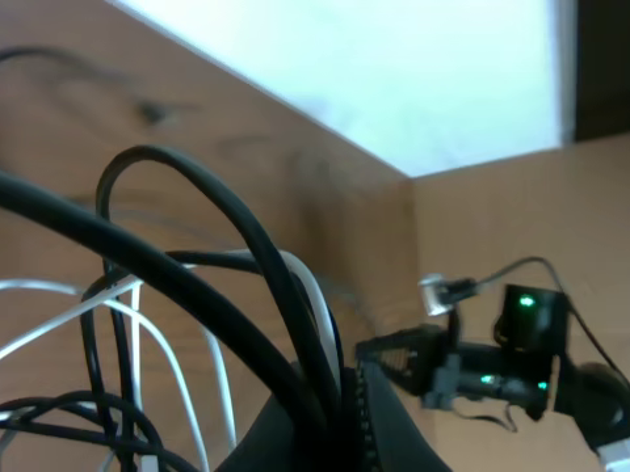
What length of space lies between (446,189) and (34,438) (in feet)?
3.110

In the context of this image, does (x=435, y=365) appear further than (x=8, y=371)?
Yes

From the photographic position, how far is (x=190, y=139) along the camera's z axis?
0.460 metres

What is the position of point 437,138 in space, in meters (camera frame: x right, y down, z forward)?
(0.244, -0.194, 0.833)

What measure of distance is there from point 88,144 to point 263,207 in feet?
0.754

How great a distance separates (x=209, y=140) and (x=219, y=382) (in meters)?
0.260

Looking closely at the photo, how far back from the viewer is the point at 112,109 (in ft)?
1.255

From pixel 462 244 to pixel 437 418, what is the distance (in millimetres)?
429

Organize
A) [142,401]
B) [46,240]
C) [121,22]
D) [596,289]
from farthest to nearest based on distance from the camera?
[596,289], [121,22], [142,401], [46,240]

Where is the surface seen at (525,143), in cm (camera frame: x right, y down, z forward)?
(45.5, -20.0, 89.4)

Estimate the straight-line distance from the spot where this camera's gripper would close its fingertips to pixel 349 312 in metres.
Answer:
0.633

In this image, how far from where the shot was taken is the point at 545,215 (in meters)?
0.926

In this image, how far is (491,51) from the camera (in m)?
0.533

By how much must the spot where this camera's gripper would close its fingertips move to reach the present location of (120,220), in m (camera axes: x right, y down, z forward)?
(-0.172, -0.047, 0.281)

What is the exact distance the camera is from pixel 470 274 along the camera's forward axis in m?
0.996

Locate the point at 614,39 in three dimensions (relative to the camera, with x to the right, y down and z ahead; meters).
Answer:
(0.487, -0.319, 0.662)

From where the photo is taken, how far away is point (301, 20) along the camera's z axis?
445mm

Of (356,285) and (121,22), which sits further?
(356,285)

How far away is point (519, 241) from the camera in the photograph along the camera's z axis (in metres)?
0.948

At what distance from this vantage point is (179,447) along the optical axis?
394 millimetres

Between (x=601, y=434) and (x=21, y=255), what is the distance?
51.3 cm

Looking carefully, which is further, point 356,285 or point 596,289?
point 596,289

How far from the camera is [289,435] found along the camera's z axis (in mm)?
65

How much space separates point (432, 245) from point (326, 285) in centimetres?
47.6

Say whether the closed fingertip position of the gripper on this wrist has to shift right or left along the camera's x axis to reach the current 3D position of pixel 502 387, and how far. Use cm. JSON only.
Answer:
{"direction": "right", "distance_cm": 19.0}

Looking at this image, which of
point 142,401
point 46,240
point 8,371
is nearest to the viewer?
point 8,371

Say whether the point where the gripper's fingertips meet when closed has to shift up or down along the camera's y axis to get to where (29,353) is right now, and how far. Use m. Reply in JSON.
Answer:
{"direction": "down", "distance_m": 0.047}
